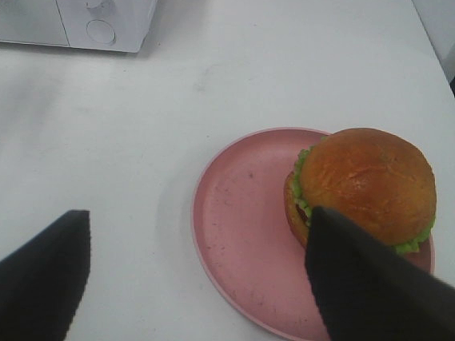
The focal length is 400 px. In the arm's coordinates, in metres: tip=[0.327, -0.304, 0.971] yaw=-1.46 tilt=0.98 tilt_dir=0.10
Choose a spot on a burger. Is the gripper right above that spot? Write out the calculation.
Burger: pixel (363, 185)
Spot straight below the gripper: below the picture
Error right in the picture ~ 0.123 m
Error up in the picture ~ 0.089 m
Picture right, in the arm's axes = (cos(yaw), sin(yaw)) = (cos(-1.46), sin(-1.46)) = (0.111, -0.994)
Picture up, in the arm's axes = (-sin(yaw), cos(yaw)) = (0.994, 0.111)
Move = error right * picture right + error up * picture up = 0.123 * (0.111, -0.994) + 0.089 * (0.994, 0.111) = (0.102, -0.112) m
Goal = tip + move = (0.327, -0.304) + (0.102, -0.112) = (0.429, -0.416) m
Length of the move = sqrt(0.102**2 + (-0.112)**2) = 0.151 m
Lined up (within 0.02 m)? 0.151 >= 0.02, so no
